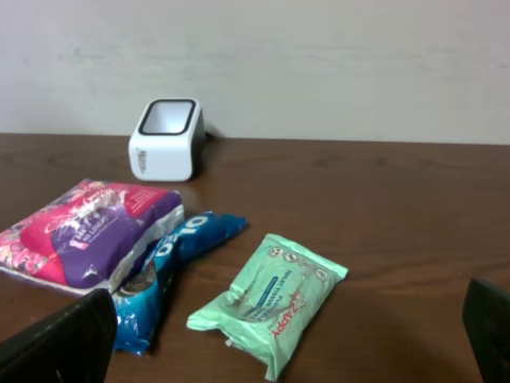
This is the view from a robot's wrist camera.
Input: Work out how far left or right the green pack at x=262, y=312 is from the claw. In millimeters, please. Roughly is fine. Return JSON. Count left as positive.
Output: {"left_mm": 15}
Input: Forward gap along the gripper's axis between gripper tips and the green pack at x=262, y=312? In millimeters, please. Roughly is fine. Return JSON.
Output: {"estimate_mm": 124}
